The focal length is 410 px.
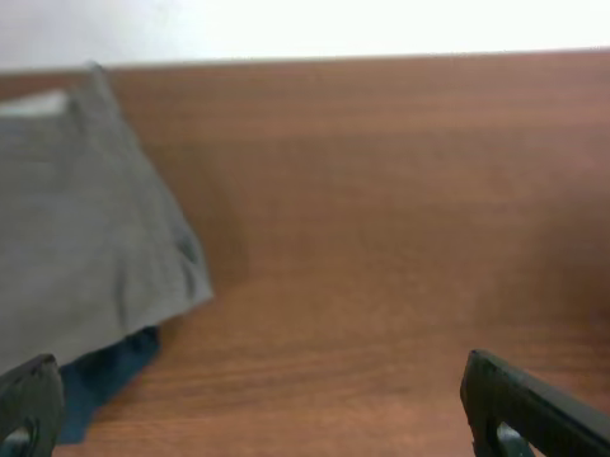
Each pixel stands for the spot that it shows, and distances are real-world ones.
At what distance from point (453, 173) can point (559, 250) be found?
119mm

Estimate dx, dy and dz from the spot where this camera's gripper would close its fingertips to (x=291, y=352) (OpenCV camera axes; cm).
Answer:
(-0.1, 6.0, 21.9)

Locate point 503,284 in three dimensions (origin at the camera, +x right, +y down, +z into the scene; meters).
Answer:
(0.167, 0.048, 0.365)

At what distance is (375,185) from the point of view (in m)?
0.420

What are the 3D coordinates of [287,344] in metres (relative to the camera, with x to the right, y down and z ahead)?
(-0.014, 0.089, 0.316)

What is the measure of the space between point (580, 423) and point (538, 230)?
37.9cm

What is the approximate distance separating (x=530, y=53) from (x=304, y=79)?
1.026ft

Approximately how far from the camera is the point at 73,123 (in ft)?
1.094

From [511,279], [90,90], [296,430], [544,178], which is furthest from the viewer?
[544,178]

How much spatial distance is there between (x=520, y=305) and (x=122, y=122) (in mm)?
364

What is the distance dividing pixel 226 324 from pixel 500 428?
0.848 feet

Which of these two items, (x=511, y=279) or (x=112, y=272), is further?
(x=511, y=279)

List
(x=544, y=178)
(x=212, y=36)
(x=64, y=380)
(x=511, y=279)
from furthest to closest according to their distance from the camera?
(x=212, y=36), (x=544, y=178), (x=511, y=279), (x=64, y=380)

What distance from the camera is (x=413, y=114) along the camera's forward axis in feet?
1.608

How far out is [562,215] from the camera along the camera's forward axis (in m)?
0.415

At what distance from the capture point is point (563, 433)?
2.69 inches

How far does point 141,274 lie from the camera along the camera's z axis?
0.256 meters

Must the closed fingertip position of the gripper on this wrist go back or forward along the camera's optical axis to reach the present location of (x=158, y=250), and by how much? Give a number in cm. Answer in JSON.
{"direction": "forward", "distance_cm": 17.6}

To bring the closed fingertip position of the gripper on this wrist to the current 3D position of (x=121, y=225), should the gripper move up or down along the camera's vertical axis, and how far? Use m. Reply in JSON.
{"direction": "up", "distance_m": 0.036}

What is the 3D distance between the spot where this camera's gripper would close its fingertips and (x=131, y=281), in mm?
185

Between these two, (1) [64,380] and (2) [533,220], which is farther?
(2) [533,220]

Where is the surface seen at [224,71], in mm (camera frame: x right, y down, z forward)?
(-103, -199, 516)

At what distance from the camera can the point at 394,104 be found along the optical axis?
49.9 cm

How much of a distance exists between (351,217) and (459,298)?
0.116 metres

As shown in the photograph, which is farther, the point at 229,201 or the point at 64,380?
the point at 229,201

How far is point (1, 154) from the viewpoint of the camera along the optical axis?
0.292 metres

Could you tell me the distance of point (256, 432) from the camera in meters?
0.278
